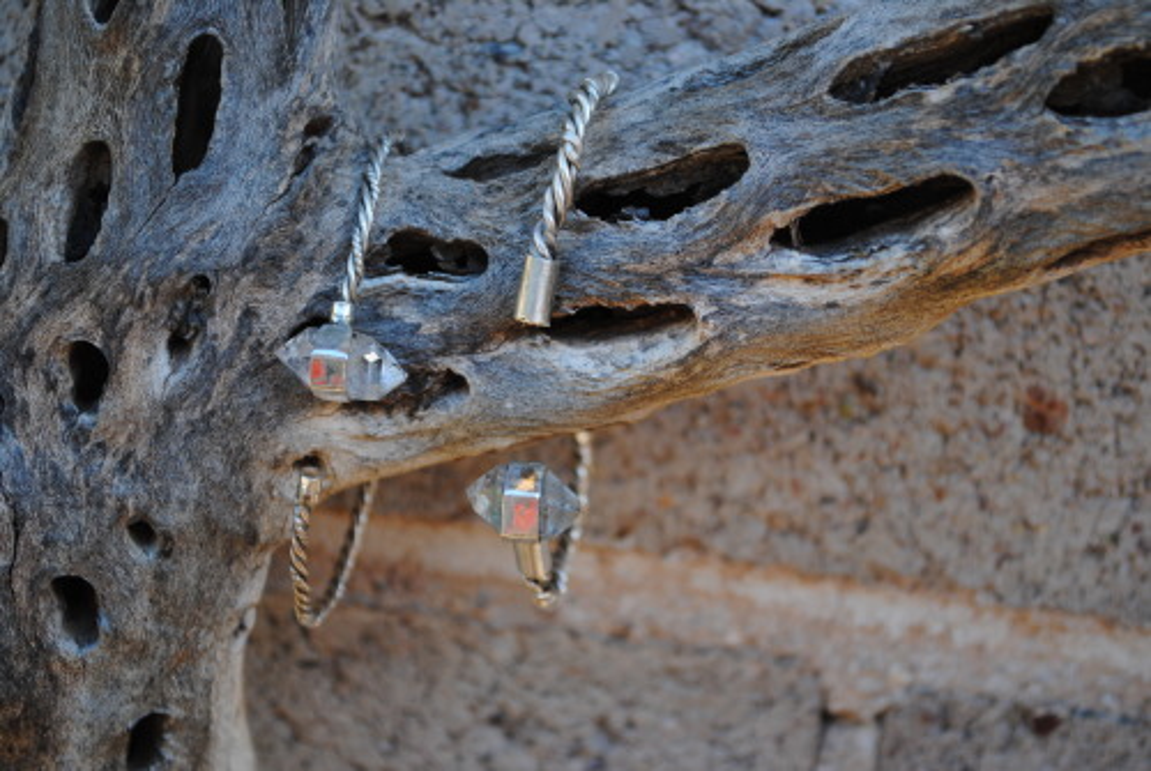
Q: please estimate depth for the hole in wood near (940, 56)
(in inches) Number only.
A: 8.3
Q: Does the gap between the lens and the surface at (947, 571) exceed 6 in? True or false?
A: True.
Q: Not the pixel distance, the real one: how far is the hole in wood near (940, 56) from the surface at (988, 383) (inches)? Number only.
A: 3.2
